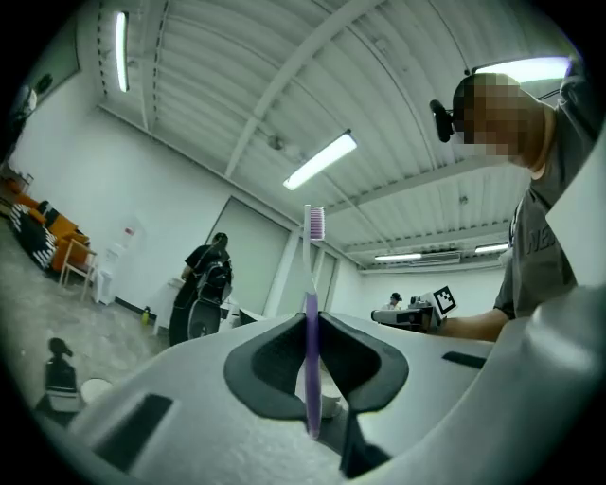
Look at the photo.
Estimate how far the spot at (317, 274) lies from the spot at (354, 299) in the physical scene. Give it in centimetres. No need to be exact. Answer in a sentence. Measured point to point, the spot at (354, 299) and the spot at (317, 274) are 207 cm apart.
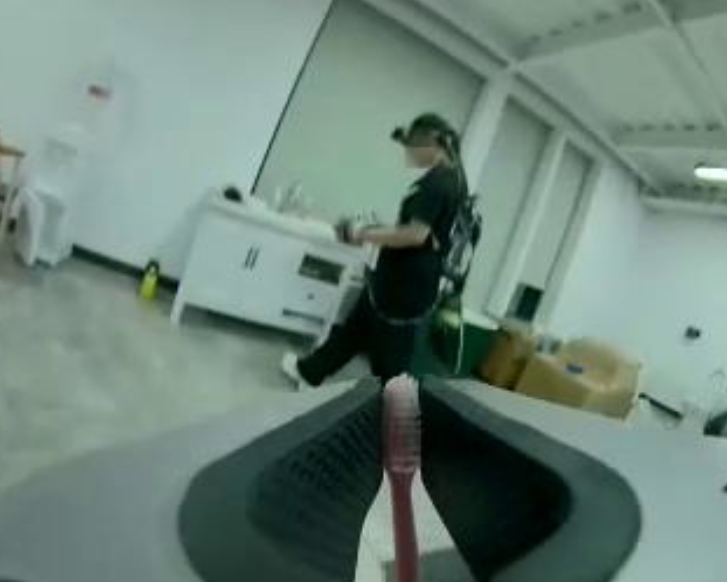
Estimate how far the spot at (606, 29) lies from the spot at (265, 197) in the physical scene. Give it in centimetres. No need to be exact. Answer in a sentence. Measured point to point, the spot at (265, 197) and the spot at (606, 29) are 281 cm apart.
